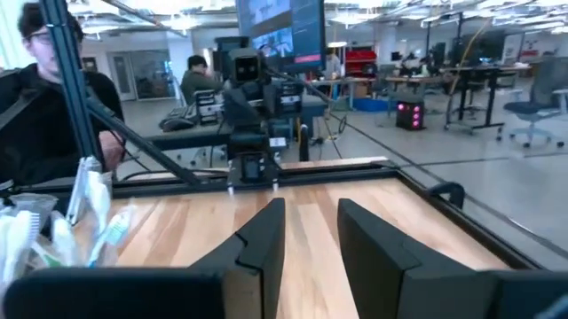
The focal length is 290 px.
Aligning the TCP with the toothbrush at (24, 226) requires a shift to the left.
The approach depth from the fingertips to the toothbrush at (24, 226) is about 3.9 inches.
